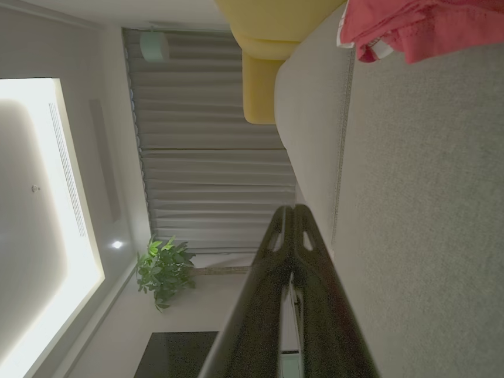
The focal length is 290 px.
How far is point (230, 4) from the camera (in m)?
0.805
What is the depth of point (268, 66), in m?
2.617
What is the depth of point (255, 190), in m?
4.001
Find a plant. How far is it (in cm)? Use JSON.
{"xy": [163, 265], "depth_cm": 335.7}
